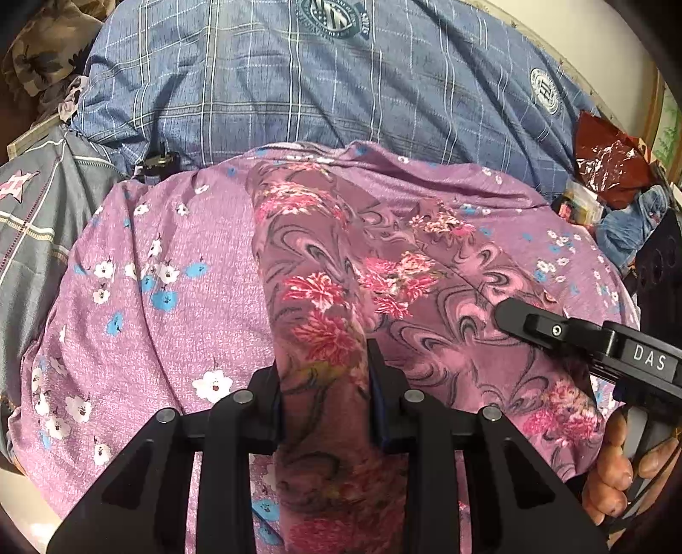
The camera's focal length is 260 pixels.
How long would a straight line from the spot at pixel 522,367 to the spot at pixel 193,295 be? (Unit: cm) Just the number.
24.1
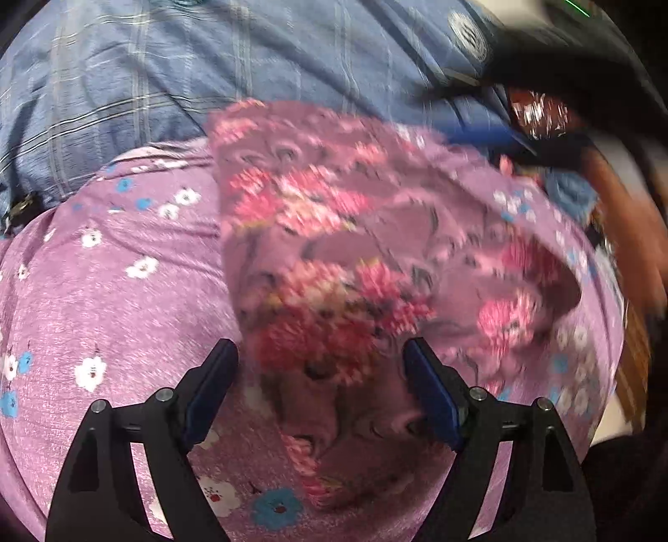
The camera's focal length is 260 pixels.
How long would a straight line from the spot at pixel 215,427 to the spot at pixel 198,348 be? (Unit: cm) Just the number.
4.1
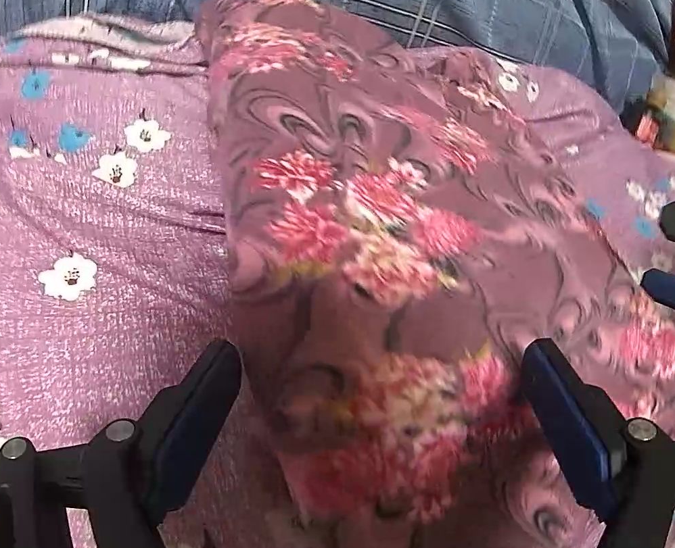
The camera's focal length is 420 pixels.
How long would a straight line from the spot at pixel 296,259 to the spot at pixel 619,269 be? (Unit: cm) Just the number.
16.0
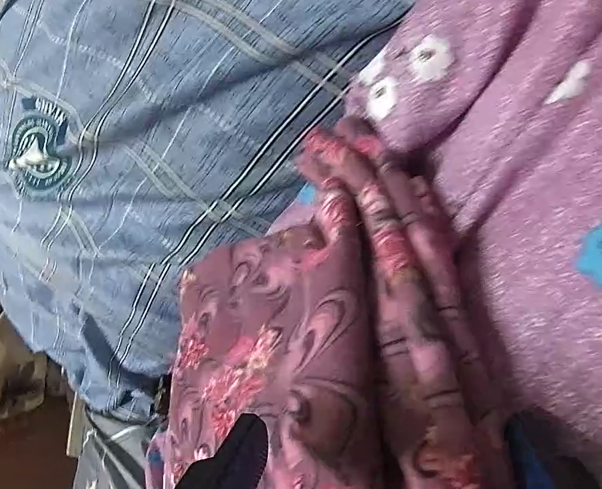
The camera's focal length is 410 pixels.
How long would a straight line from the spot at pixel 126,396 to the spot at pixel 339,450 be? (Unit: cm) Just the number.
63.7
